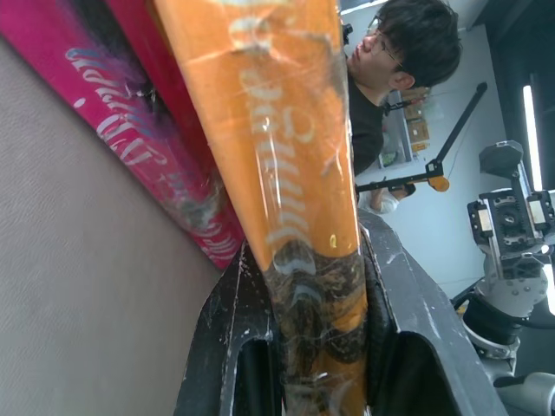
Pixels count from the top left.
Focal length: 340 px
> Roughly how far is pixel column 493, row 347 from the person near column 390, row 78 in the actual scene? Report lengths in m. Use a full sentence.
The estimated distance from the person near column 390, row 78 to pixel column 493, row 347 is 0.73 m.
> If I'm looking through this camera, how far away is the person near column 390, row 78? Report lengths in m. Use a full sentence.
The image puts the person near column 390, row 78 at a depth of 0.88 m.
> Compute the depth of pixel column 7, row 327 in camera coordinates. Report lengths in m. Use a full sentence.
The image puts pixel column 7, row 327 at a depth of 0.07 m.
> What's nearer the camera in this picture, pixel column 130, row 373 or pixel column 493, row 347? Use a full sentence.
Between pixel column 130, row 373 and pixel column 493, row 347, the lens is nearest to pixel column 130, row 373.
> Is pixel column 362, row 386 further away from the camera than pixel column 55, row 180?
nope
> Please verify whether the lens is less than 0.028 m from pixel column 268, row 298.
nope
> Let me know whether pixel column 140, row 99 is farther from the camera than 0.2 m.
nope
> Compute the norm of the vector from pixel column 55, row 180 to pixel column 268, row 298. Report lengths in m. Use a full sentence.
Going straight from pixel column 55, row 180 to pixel column 268, row 298 covers 0.07 m.
